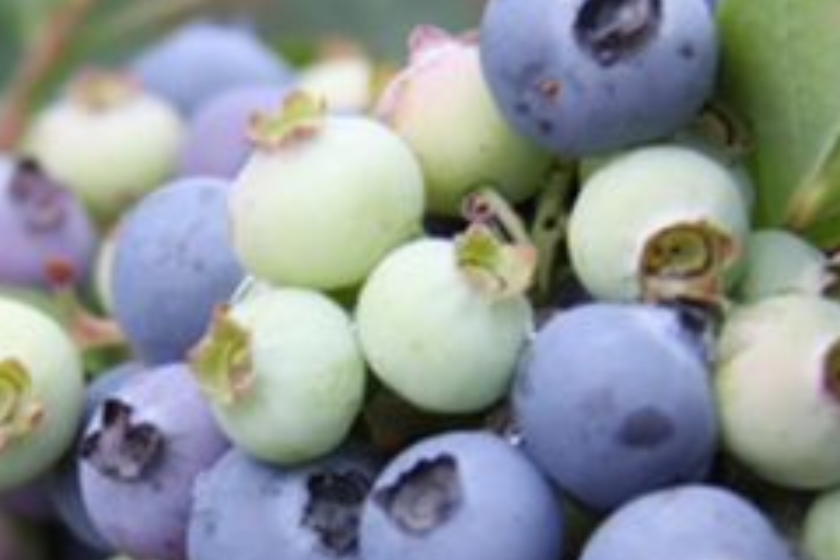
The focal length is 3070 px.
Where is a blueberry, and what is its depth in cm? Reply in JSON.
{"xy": [596, 43], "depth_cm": 20.2}
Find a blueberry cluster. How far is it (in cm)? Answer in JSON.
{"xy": [390, 453], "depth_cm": 20.8}
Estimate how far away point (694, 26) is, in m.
0.204
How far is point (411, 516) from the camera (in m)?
0.195
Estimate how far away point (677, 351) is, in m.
0.196
